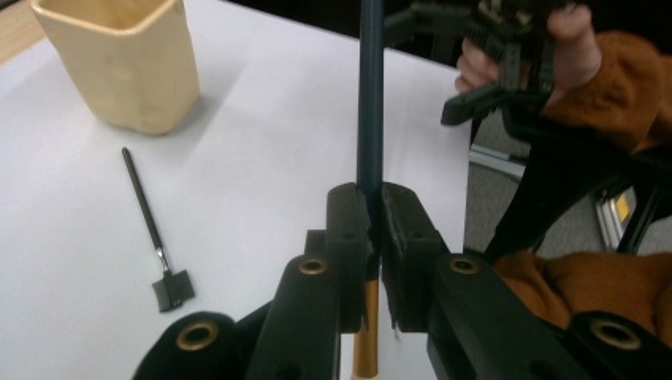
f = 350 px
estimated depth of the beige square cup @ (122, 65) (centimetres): 26.1
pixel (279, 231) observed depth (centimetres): 29.6
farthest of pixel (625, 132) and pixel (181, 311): pixel (625, 132)
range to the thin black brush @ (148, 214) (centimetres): 28.2
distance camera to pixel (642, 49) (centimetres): 29.5
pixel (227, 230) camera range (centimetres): 28.9
